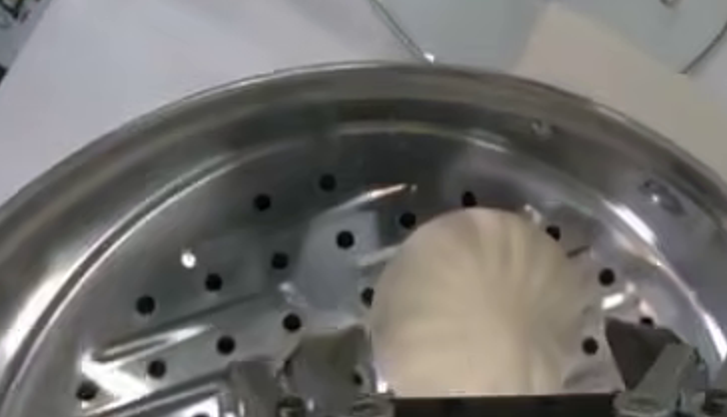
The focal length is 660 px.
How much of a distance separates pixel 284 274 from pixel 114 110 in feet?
0.655

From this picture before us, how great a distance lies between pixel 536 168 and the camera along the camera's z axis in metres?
0.260

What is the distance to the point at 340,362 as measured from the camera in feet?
0.594

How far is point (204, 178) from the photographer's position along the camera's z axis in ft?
0.755

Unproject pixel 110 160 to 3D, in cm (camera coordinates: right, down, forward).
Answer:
(-7.3, -1.4, 20.9)

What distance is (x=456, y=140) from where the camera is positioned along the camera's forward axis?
259mm

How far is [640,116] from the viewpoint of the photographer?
398mm

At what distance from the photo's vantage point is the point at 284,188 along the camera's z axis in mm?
256

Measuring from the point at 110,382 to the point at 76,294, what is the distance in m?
0.038

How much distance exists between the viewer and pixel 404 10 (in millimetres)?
406

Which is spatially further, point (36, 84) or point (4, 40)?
point (4, 40)

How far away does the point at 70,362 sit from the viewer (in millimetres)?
242

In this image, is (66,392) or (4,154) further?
(4,154)

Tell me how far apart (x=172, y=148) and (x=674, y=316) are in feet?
0.663

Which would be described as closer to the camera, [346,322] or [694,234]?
[694,234]

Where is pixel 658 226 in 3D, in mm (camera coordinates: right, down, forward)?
(118, 7, 249)

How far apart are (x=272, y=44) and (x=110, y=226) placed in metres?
0.214
